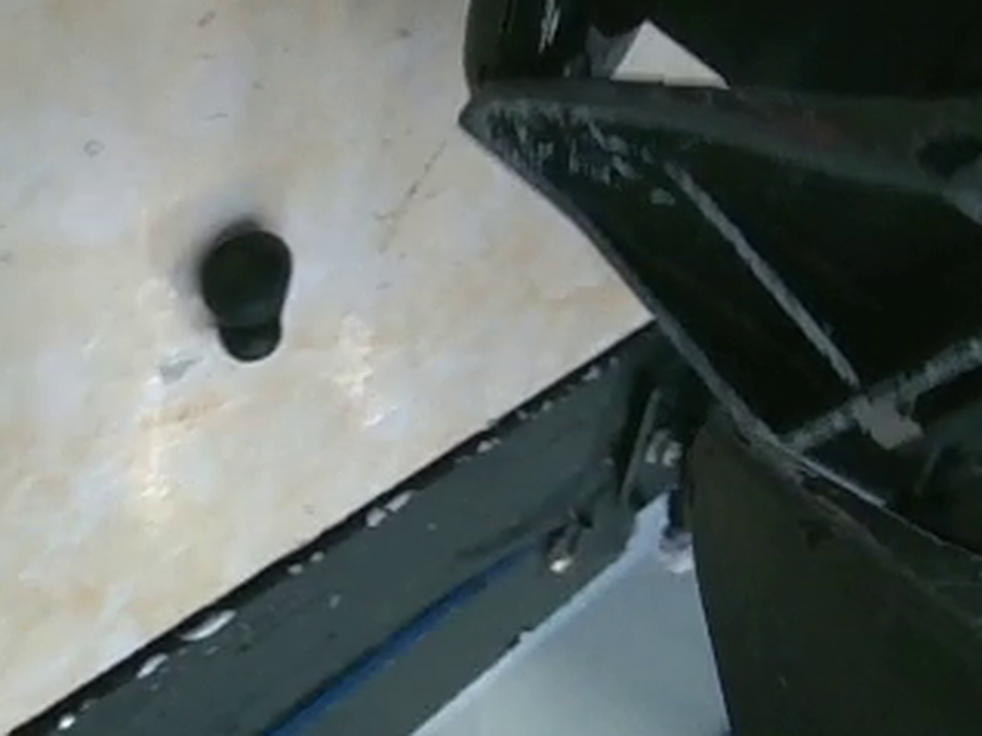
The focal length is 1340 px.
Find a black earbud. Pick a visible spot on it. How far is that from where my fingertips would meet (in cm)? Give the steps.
Where the fingertips would meet: pixel (311, 460), depth: about 14.9 cm
Black earbud: pixel (244, 291), depth: about 24.9 cm
Ahead = object depth - fingertip depth = 24.9 - 14.9 = 10.0 cm
Right of the fingertips: about -1.2 cm
Down from the fingertips: about -1.9 cm
Distance = sqrt(ahead^2 + right^2 + down^2) = sqrt(10.0^2 + (-1.2)^2 + (-1.9)^2) = 10.2 cm
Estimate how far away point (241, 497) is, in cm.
30.2
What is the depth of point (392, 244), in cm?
29.8
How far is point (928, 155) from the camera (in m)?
0.183
